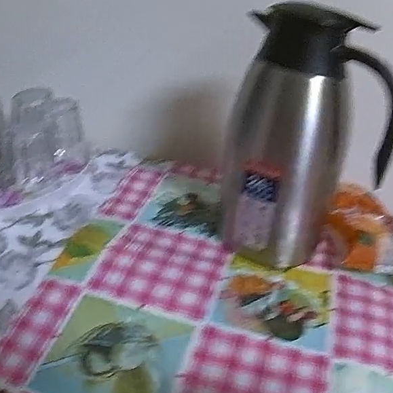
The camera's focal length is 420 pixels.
I want to know how far point 294,176 is from the camera.
Approximately 398mm
Depth estimate for point 208,347, please.
Approximately 348mm
What distance separates point 382,193 from the camera?
Approximately 587mm
How much distance separates the camera from point 289,249?
Approximately 442mm
Which of point 32,349 and point 20,110 is at the front, depth-wise?
Point 32,349
please estimate depth for point 0,176
Approximately 515mm
How much distance lies between point 20,110 and point 382,193, point to point?
Approximately 549mm
